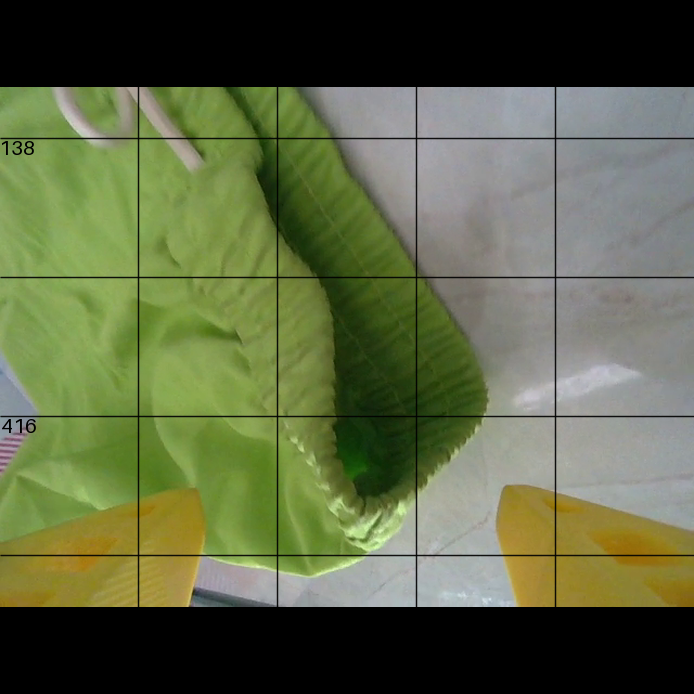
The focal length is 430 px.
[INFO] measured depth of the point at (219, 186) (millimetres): 114
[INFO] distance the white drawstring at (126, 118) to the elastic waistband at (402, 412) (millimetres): 119
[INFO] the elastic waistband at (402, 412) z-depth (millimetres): 139
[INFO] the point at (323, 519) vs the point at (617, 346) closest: point at (617, 346)
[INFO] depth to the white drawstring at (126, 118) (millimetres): 119
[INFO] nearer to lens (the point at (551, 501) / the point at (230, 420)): point at (551, 501)
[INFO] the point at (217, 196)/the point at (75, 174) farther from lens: point at (75, 174)
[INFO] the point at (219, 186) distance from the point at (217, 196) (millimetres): 3
